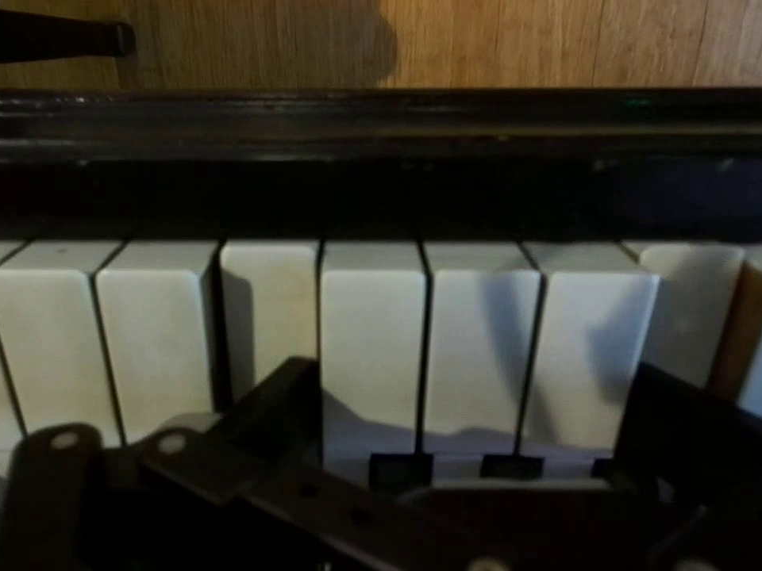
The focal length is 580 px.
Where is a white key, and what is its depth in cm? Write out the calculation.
Position in the image: (155, 278)
Edge pixels: (106, 341), (213, 341)
Apparent span = 213 - 106 = 107 px
Real span ≈ 2.3 cm
Distance = focal length × real span / apparent span = 580 × 2.3 / 107 = 12.5 cm
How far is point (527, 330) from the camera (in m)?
0.12
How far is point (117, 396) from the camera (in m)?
0.13
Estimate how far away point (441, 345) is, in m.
0.13
